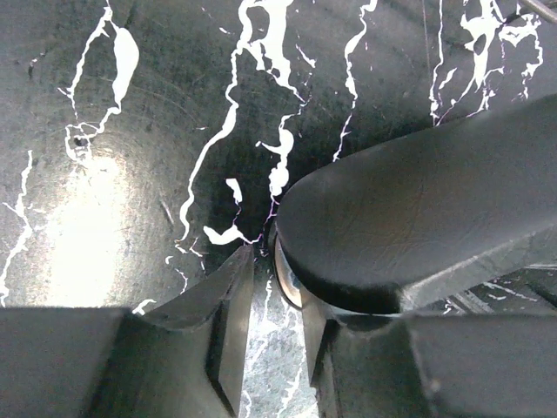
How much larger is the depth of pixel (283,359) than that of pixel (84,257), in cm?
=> 3.0
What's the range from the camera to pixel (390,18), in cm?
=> 14.7
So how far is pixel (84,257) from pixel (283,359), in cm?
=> 10.2
